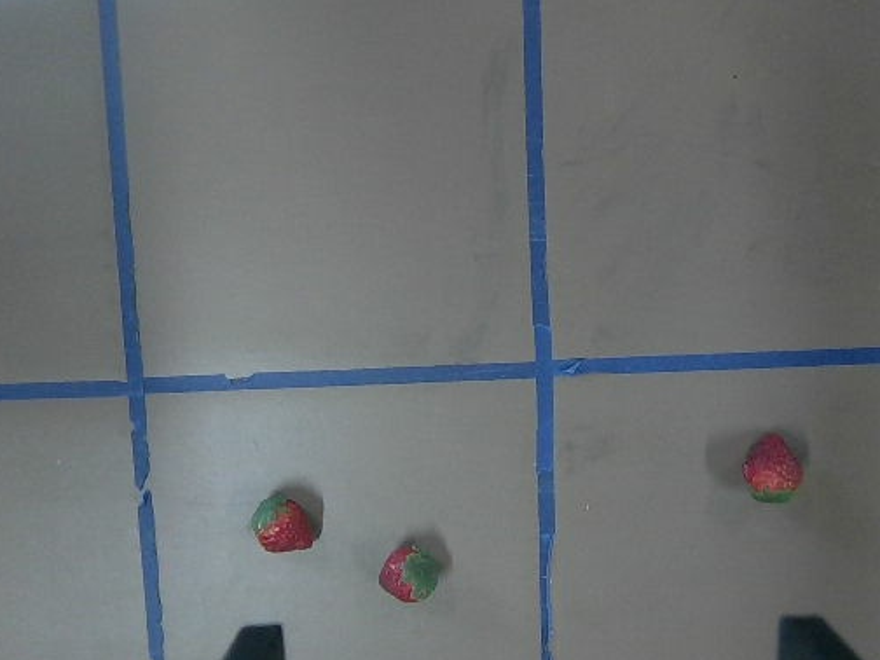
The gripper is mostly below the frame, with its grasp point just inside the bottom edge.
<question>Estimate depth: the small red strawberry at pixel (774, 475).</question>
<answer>About 45.9 centimetres.</answer>
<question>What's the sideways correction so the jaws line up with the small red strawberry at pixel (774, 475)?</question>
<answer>Right: 16.0 centimetres.</answer>
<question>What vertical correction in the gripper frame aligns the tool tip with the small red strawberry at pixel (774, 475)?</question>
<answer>Down: 4.5 centimetres.</answer>
